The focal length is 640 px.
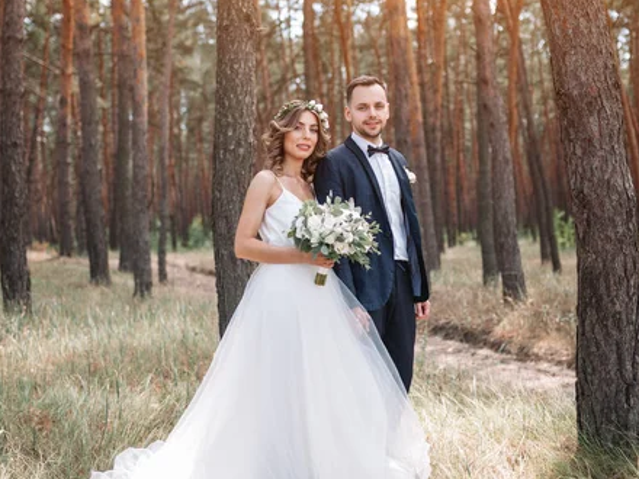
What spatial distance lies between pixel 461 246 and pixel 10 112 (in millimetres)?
22985

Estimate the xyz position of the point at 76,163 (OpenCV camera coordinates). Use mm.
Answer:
(-11318, -3546, 29486)

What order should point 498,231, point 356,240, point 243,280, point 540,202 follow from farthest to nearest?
point 540,202 > point 498,231 > point 243,280 > point 356,240

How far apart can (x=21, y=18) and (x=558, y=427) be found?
8.18 meters

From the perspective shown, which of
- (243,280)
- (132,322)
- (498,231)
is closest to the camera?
(243,280)

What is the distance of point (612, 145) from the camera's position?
3.60 m

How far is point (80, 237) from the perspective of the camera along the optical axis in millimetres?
26147

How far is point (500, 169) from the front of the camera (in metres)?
10.0

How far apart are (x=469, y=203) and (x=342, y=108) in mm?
14304

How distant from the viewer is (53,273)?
48.7 ft

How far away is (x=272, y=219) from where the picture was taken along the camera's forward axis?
372 cm

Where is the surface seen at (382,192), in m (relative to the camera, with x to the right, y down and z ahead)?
(0.39, -0.29, 3.95)

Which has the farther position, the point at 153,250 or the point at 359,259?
the point at 153,250

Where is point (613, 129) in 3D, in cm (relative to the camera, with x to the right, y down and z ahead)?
(166, -62, 361)

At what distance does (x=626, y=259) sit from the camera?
3601 millimetres

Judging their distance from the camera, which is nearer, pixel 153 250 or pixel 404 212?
pixel 404 212

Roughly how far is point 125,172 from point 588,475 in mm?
12305

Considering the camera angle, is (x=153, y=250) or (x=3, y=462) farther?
(x=153, y=250)

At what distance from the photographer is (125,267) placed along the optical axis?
675 inches

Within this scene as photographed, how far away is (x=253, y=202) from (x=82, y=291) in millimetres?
8748

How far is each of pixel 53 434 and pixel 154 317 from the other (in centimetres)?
475

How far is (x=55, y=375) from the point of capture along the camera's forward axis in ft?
18.2

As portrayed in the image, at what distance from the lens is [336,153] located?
385 centimetres
